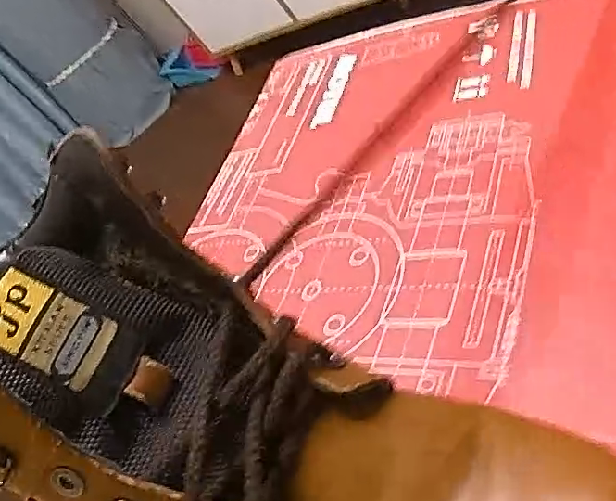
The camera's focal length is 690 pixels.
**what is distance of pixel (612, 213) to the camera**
12.8 inches

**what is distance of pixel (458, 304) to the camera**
13.3 inches

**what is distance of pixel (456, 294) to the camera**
13.6 inches

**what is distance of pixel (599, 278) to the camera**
12.0 inches

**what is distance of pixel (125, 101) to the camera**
102.6 inches

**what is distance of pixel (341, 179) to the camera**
18.0 inches

